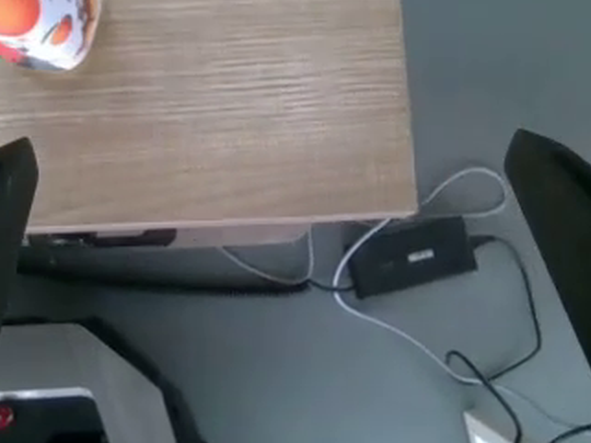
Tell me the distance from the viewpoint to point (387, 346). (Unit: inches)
Roughly 42.2 in.

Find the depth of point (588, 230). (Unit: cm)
Roughly 10.2 cm.

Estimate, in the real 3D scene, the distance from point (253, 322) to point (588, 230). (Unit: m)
Roughly 0.981 m.

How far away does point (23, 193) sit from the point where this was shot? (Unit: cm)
Roughly 10.9 cm.

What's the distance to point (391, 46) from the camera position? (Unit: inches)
Roughly 14.1 in.

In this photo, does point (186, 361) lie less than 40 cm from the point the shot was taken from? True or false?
False.

